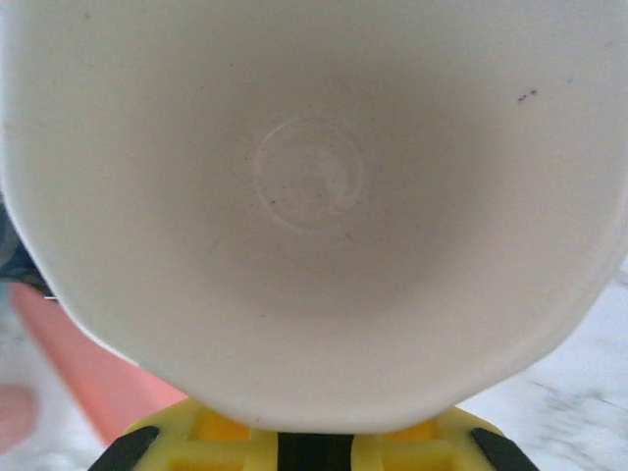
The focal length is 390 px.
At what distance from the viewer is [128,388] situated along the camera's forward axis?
368 mm

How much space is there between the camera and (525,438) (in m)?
0.246

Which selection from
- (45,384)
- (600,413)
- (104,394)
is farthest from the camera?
(45,384)

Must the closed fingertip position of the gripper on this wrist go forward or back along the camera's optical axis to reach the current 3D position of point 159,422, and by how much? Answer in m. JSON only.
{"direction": "back", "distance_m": 0.028}

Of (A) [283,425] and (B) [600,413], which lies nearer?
(A) [283,425]

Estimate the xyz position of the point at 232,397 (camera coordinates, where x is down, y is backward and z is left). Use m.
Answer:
(0.022, -0.052, 0.011)

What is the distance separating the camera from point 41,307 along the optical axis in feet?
1.417

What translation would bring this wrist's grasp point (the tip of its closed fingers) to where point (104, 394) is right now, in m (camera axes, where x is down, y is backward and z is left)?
(0.118, -0.285, 0.207)

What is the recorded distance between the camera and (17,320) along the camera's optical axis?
0.450 m

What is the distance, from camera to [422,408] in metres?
0.051

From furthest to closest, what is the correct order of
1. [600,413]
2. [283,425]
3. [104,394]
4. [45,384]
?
[45,384], [104,394], [600,413], [283,425]

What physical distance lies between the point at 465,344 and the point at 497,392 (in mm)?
239

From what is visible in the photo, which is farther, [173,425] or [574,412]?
[574,412]

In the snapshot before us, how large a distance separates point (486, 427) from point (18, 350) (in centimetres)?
53.6

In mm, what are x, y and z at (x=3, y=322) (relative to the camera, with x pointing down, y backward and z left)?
(100, -458, 372)

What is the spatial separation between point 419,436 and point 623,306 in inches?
9.81

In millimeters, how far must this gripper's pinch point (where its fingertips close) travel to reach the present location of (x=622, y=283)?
244

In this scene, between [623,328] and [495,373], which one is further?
[623,328]

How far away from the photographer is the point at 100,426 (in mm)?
367

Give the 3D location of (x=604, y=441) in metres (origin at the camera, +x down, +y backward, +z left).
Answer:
(0.122, -0.231, -0.175)

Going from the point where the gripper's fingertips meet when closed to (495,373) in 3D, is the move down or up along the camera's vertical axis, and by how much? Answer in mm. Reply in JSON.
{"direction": "up", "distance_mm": 18}

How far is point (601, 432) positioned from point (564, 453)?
0.025m

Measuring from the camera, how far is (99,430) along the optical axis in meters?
0.365

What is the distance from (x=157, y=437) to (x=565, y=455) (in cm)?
27.2

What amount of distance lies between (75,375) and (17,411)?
0.069m

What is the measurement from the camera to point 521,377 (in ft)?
0.828

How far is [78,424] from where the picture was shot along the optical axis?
38.7 centimetres
